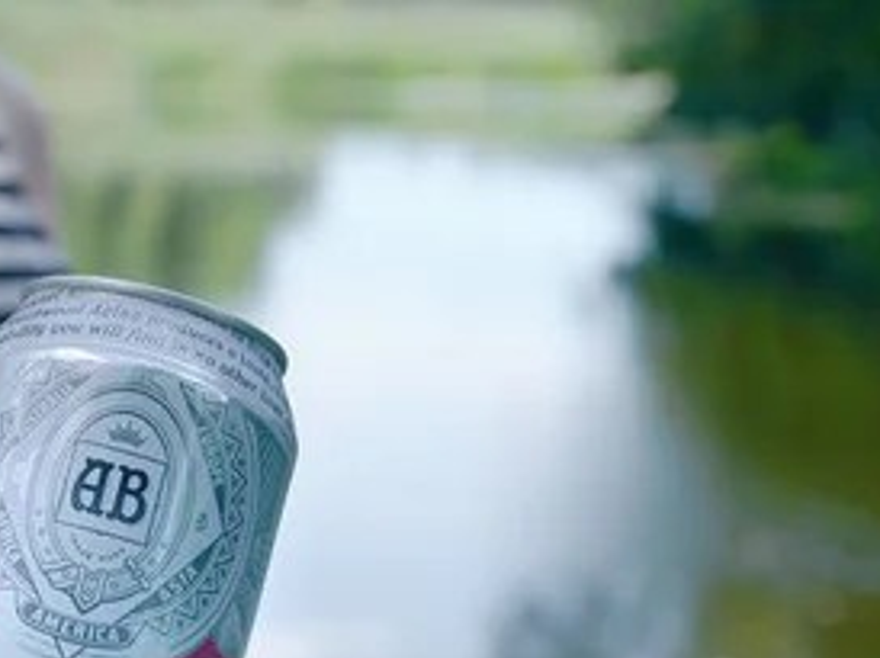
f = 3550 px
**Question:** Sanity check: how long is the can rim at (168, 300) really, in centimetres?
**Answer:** 5.5 cm

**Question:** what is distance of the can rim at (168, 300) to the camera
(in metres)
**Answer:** 0.728 m

